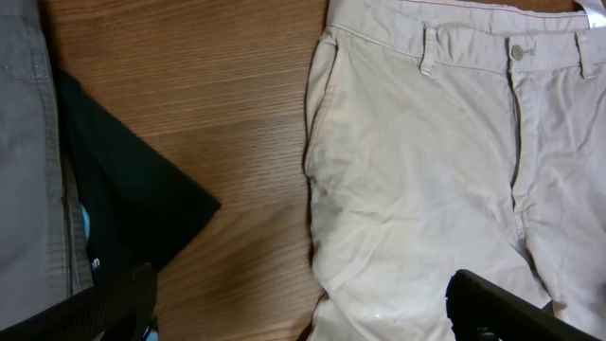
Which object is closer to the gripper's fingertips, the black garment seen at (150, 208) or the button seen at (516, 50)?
The black garment.
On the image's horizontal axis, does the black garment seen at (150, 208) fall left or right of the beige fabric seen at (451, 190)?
Left.
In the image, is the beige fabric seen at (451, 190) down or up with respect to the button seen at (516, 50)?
Down.
